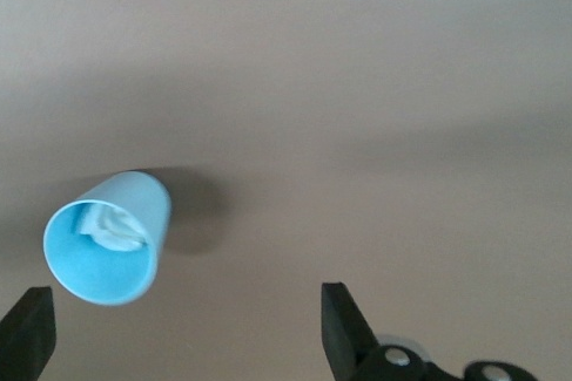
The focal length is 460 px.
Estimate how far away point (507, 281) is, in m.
0.346
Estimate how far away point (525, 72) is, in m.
0.306
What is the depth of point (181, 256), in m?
0.378
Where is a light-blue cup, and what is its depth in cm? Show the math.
Pixel: (103, 239)
Opposite edges: (88, 300), (120, 174)
Size in the image = sqrt((120 - 88)**2 + (300 - 174)**2) = 130 px
Physical size ~ 9.1 cm
Distance from the camera = focal length * physical size / size in the image = 460 * 9.1 / 130 = 32.2 cm
